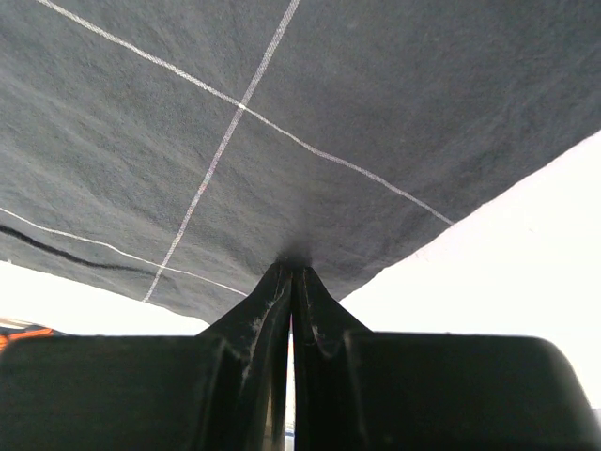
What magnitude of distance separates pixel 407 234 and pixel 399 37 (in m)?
0.070

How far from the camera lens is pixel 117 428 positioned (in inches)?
1.11

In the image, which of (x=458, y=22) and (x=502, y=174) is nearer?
(x=458, y=22)

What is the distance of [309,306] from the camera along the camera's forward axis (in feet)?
0.306

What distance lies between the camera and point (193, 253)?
0.151 metres

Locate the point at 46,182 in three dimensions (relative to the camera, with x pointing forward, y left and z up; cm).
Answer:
(12.3, 8.5, 1.5)

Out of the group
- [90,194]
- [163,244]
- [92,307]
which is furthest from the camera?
[92,307]

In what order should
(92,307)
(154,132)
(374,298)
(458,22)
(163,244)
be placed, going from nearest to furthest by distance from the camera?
(458,22) → (154,132) → (163,244) → (374,298) → (92,307)

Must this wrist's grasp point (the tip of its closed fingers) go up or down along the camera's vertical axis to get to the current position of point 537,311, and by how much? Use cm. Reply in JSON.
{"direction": "down", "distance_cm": 2.2}

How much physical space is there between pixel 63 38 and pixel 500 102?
103mm

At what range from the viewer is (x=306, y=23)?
0.253ft

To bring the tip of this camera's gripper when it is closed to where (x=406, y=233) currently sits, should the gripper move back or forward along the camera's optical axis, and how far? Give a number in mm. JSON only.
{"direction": "back", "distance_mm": 19}

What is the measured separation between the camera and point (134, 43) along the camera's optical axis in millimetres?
83

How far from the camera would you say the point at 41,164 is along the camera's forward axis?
0.380 ft

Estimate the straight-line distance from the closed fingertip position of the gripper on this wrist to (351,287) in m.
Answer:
0.030

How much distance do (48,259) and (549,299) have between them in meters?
0.230

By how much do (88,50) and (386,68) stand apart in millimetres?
69

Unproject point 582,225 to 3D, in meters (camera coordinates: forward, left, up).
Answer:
(0.122, -0.094, 0.000)

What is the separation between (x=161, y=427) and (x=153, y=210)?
0.367 feet

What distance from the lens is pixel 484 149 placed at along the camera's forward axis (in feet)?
0.323

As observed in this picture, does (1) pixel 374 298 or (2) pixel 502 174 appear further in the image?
(1) pixel 374 298

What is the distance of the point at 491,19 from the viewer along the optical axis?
0.242 ft

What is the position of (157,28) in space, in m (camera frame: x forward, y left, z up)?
(0.080, 0.031, 0.043)

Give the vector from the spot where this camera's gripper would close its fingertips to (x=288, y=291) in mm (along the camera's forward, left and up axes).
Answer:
(-44, 1, 0)

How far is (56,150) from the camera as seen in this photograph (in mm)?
111

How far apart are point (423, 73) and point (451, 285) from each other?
104mm

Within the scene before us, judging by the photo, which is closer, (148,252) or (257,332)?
(257,332)
